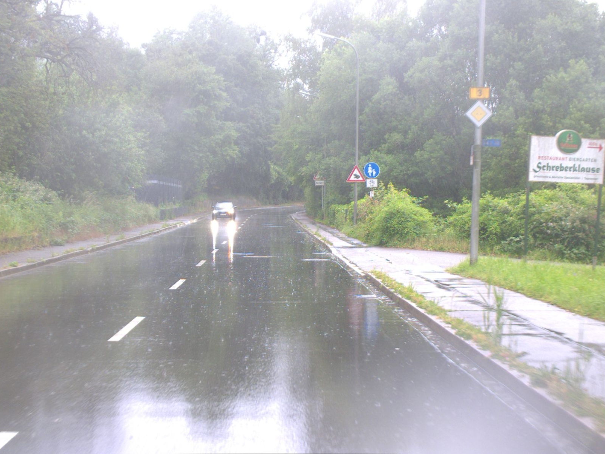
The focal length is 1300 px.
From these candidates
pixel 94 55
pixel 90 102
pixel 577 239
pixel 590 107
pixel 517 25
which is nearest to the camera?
pixel 577 239

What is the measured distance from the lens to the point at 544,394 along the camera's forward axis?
32.5ft

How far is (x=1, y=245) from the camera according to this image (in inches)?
1304

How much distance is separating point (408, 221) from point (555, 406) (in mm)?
32633

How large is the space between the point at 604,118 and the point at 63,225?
30.2 m

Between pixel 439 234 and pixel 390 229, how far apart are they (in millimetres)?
1938

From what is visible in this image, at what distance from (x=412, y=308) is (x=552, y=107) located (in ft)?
151

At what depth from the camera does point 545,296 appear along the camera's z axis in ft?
64.4

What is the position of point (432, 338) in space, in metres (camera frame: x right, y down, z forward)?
(1.74, 1.48, 17.41)

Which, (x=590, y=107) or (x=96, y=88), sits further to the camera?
(x=590, y=107)

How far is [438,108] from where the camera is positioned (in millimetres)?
71193

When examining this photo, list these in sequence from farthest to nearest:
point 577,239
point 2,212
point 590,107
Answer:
1. point 590,107
2. point 577,239
3. point 2,212

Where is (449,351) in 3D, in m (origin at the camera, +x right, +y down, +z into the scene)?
(1.56, 1.31, 13.79)

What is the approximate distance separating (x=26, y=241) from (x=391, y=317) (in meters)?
16.7

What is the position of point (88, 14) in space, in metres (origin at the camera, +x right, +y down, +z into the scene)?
(-8.43, -8.31, 50.86)

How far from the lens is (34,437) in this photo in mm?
8491

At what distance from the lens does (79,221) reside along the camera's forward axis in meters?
45.5

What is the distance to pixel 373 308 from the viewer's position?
4867cm

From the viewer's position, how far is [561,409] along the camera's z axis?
898 centimetres

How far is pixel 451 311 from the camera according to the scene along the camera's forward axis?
16.7 meters

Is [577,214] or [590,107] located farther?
[590,107]

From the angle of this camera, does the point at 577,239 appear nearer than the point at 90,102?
Yes

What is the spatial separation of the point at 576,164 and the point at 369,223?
25.5 metres
